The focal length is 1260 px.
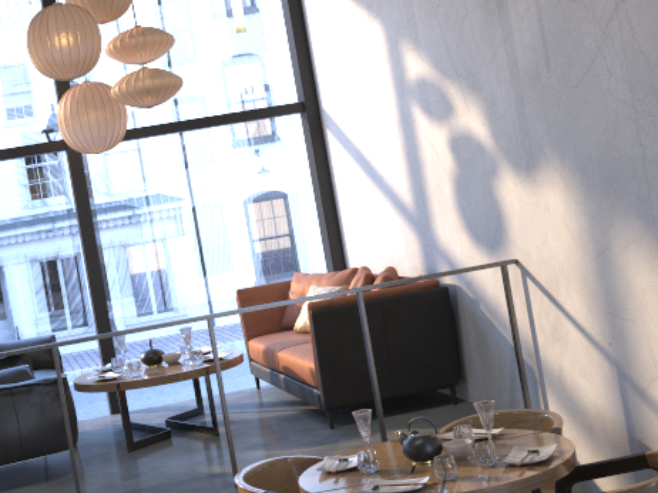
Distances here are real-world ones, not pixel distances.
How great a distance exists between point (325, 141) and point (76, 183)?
189 centimetres

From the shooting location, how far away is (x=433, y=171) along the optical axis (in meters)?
7.44

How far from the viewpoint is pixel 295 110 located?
9512mm

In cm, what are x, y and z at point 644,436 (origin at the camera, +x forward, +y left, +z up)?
(560, -132, -80)

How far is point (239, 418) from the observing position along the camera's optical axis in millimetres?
8156

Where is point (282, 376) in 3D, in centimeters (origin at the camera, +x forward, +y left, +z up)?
(822, 30, -84)

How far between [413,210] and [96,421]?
282 cm

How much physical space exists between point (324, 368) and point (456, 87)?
1734 mm

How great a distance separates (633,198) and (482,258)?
1729 mm

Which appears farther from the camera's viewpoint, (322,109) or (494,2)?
(322,109)

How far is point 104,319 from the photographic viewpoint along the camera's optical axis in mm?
9090

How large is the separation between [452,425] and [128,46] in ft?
11.5

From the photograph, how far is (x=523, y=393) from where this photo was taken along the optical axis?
6.57 metres

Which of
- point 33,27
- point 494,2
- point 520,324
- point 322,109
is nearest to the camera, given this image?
point 494,2

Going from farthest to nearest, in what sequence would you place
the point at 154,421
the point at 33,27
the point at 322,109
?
the point at 322,109
the point at 154,421
the point at 33,27

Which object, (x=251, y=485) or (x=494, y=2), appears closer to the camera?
(x=251, y=485)

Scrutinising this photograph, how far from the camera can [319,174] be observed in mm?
9515

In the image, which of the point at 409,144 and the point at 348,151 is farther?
the point at 348,151

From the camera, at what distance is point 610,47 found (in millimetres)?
5262

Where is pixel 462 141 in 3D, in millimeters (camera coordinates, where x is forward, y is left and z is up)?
(6945, -710, 568)

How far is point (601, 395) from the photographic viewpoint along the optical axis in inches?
233

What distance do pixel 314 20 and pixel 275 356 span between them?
101 inches

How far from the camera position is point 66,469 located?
287 inches
